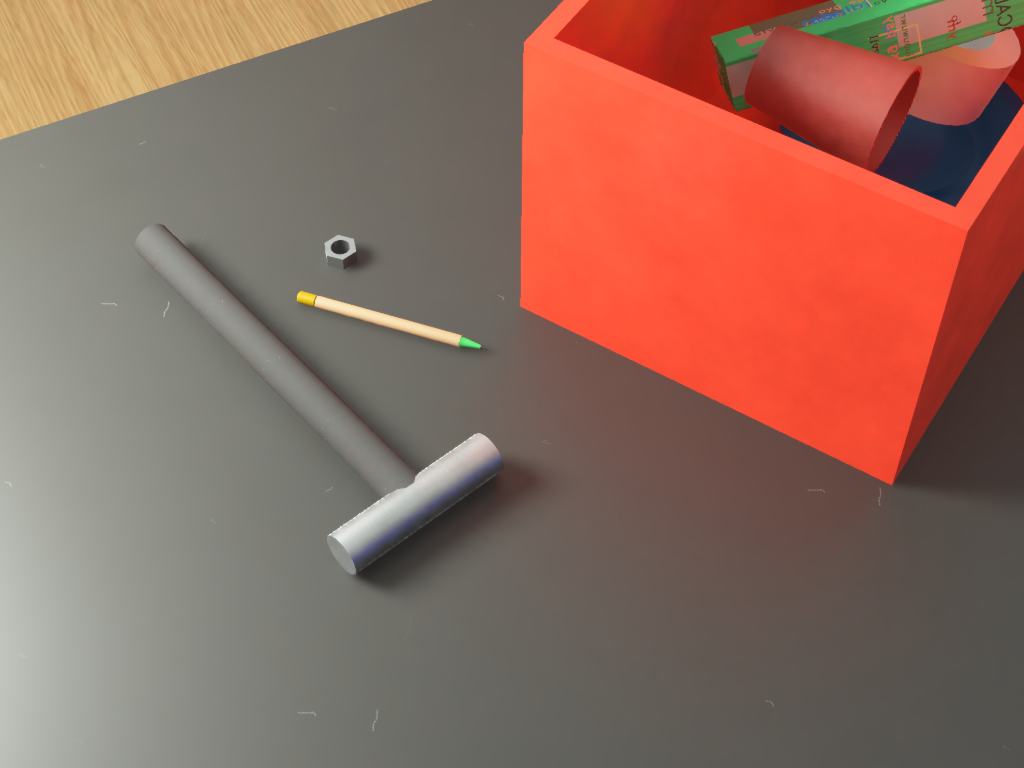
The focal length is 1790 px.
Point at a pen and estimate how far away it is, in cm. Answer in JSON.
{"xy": [386, 320], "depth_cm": 113.0}
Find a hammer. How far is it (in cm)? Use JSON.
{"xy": [327, 415], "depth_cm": 106.2}
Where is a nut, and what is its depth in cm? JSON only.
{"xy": [340, 246], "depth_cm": 117.3}
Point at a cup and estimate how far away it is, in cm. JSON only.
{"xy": [833, 94], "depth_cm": 104.4}
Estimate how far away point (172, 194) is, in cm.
120.8
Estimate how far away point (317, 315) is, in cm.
114.2
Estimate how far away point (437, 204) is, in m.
1.203
